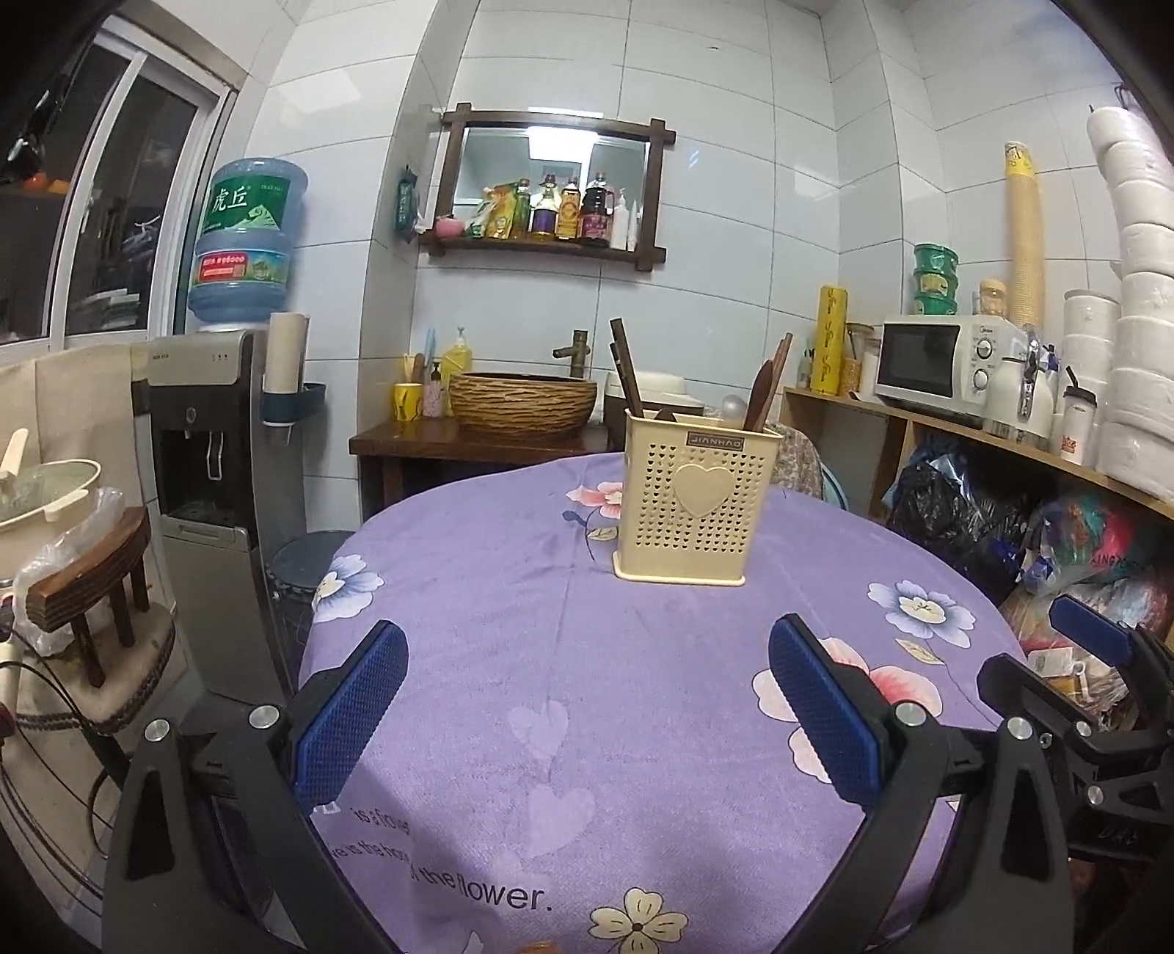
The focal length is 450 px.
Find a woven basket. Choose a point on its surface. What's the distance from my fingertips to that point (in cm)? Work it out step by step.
Where the fingertips would meet: at (587, 610), depth ≈ 13.1 cm
Woven basket: at (519, 405), depth ≈ 98.7 cm
Forward = object depth − fingertip depth = 98.7 − 13.1 = 85.6 cm
Right of the fingertips ≈ -15.3 cm
Down from the fingertips ≈ -23.0 cm
Distance = √(forward² + right² + down²) = √(85.6² + (-15.3)² + (-23.0)²) = 89.9 cm
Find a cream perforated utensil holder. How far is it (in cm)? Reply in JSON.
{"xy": [695, 475], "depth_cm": 39.0}
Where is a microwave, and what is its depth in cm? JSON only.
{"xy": [939, 362], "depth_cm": 83.4}
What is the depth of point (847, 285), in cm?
130.8
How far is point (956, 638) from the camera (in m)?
0.32
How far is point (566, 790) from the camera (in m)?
0.19
